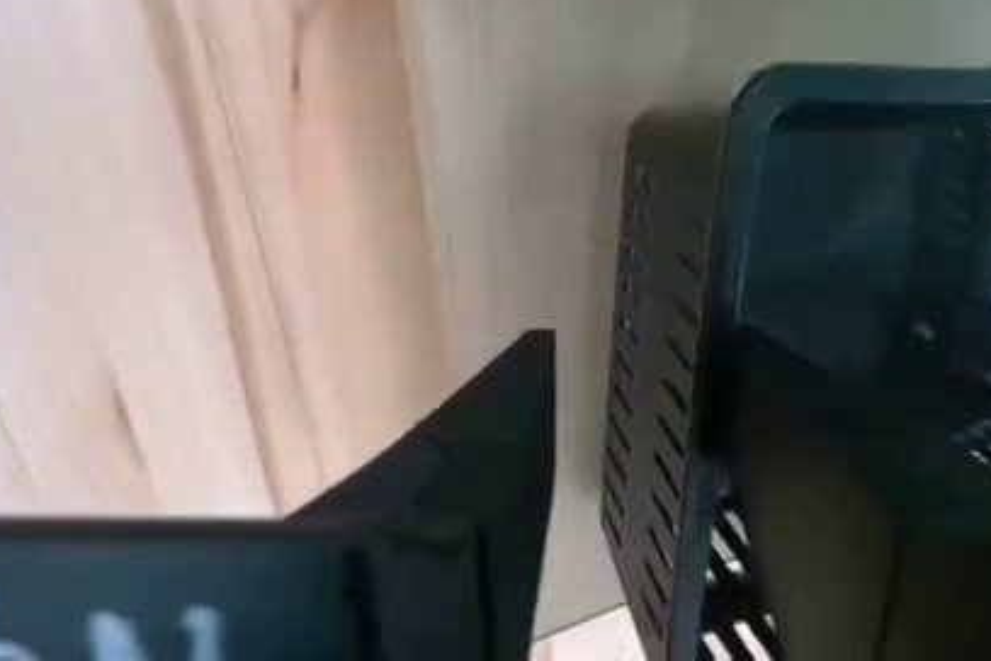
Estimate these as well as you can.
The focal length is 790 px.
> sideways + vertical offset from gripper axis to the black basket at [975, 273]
0.096 meters right, 0.026 meters down
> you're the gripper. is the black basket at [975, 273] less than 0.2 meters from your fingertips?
Yes
